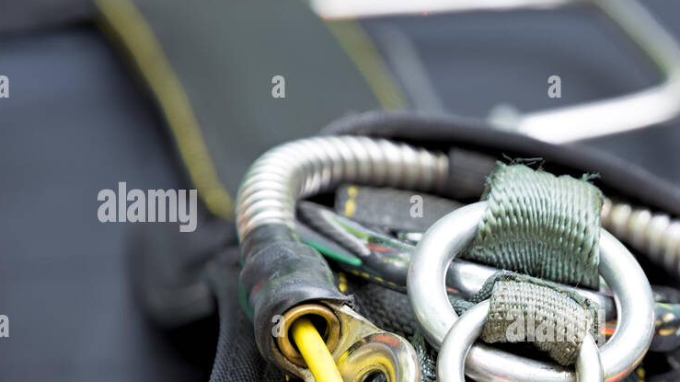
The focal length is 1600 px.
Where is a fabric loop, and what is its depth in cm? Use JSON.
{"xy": [538, 318], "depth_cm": 31.7}
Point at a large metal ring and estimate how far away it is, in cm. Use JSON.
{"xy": [521, 365], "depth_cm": 31.7}
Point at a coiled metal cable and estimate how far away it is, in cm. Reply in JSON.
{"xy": [619, 217], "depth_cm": 37.7}
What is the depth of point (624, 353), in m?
0.326
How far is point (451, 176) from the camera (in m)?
0.376
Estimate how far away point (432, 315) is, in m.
0.318
